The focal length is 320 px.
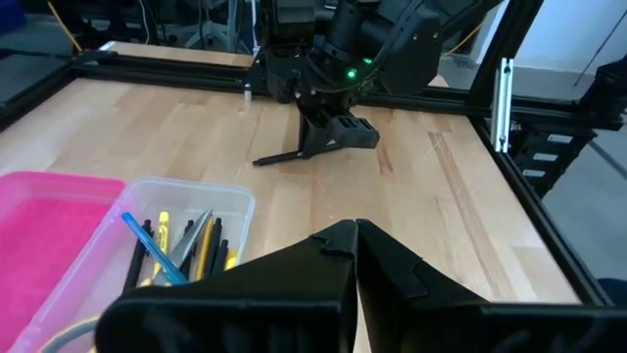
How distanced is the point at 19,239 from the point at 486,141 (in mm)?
626

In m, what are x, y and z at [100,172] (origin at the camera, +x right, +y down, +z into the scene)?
(-0.267, -0.009, 0.389)

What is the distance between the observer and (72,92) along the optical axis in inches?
20.26

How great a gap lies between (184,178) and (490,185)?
411 mm

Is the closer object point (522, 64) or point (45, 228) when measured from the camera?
point (45, 228)

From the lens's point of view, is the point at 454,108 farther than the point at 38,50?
No

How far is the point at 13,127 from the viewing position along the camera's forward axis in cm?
43.3

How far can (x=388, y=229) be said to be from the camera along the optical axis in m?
0.365

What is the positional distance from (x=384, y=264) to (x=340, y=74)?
0.946ft

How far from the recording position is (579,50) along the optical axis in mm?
2980

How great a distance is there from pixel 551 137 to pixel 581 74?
3.529 m

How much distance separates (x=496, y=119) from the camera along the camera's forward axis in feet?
1.720

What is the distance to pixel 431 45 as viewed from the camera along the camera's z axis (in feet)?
0.946

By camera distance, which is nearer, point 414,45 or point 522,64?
point 414,45

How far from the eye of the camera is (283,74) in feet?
1.096

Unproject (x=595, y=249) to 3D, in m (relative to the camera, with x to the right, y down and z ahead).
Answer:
(1.283, 0.321, 1.445)

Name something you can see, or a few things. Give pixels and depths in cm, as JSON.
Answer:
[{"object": "black pen", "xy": [279, 158], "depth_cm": 43.2}]

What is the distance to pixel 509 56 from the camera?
1.664 ft
